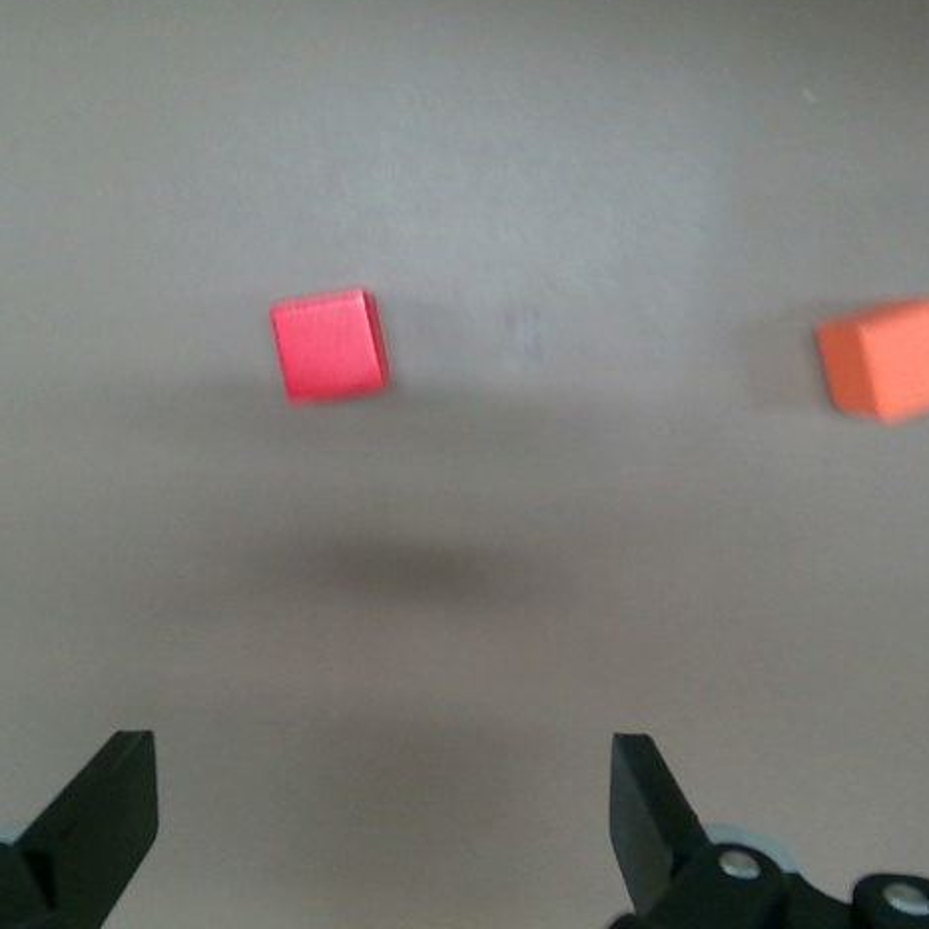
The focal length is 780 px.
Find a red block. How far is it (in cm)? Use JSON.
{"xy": [329, 341], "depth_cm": 38.7}
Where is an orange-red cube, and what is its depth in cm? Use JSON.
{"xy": [896, 355], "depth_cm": 38.6}
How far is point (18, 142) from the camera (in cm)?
40.4
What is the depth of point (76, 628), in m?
0.459
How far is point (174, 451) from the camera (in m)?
0.439
